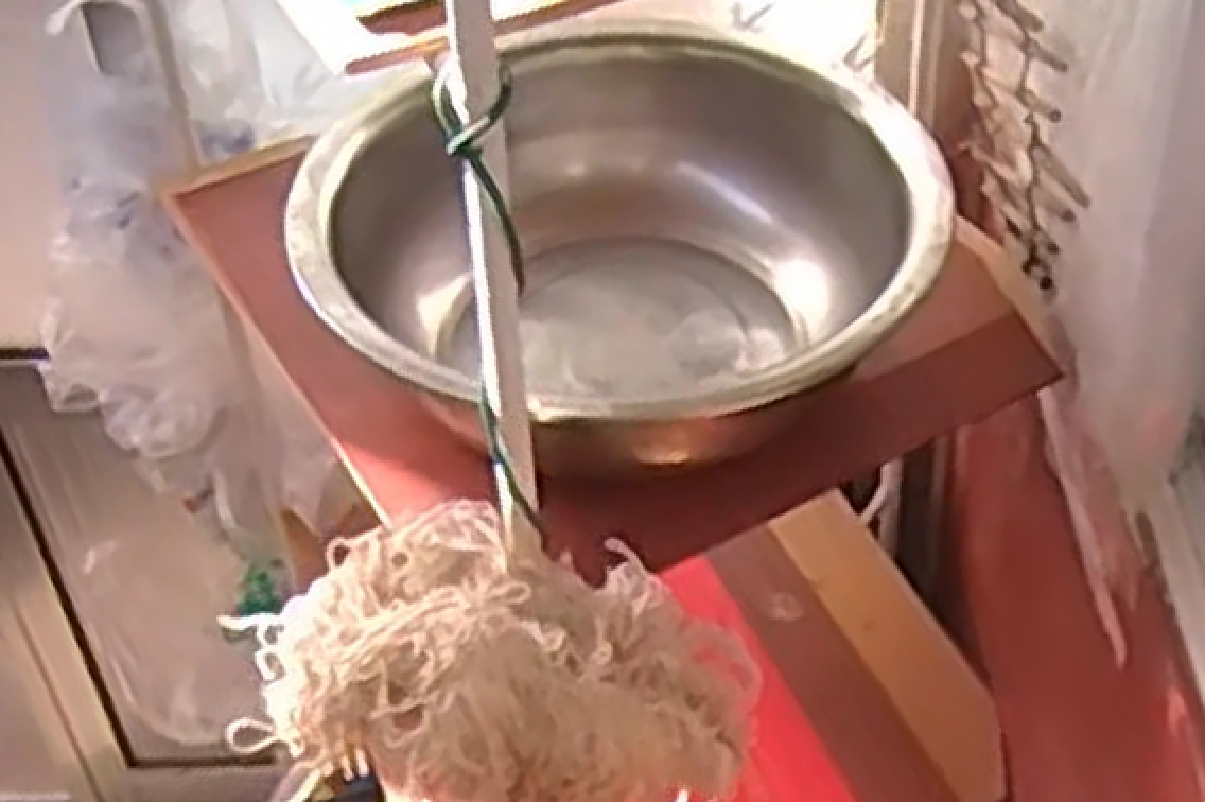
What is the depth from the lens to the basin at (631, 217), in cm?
80.7
